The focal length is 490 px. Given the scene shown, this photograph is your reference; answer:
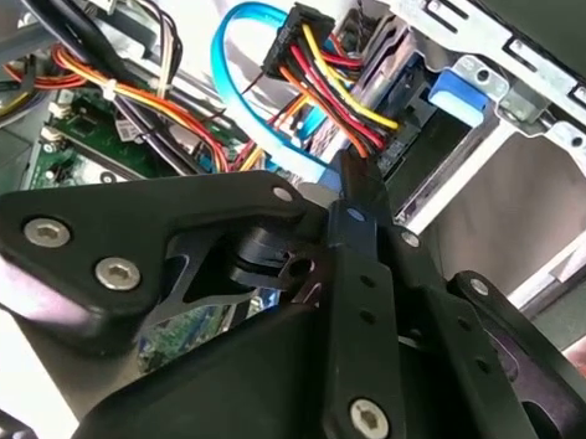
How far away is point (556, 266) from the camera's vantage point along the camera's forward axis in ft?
0.508

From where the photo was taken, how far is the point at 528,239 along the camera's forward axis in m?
0.206

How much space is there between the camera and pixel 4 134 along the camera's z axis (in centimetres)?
35.1

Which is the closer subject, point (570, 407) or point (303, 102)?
point (570, 407)

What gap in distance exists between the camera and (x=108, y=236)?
82 millimetres

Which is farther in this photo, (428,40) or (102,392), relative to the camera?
(428,40)

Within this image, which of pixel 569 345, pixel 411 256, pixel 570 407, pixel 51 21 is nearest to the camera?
pixel 570 407

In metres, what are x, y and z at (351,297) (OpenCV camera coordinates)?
(0.011, 0.014, 0.088)

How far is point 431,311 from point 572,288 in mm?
84

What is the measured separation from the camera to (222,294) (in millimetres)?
115

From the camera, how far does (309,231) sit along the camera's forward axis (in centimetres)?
12.1

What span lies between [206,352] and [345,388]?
0.069 ft

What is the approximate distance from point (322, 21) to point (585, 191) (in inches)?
4.44

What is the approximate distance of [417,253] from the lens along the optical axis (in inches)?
4.76

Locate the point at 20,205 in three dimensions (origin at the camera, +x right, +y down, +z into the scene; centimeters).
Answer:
(-4.3, -0.2, 7.9)

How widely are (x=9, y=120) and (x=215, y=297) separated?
0.936 ft

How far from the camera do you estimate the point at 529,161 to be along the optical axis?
0.783ft

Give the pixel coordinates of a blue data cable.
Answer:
(219, 58)
